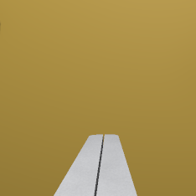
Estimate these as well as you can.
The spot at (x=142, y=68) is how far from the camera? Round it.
29 centimeters
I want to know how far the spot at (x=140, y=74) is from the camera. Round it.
29 centimeters
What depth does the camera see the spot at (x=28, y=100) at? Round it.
33 centimeters
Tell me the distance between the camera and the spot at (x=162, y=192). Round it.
36 centimeters
